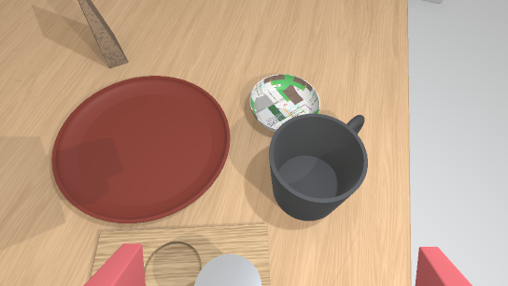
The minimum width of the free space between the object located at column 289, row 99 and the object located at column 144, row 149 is 30 millimeters.
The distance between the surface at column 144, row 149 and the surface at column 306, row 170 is 182 millimeters.
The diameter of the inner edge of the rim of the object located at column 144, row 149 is 177 millimeters.
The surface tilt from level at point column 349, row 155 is 84°.
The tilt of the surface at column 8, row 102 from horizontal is 0°.
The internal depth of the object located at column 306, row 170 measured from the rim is 67 millimeters.
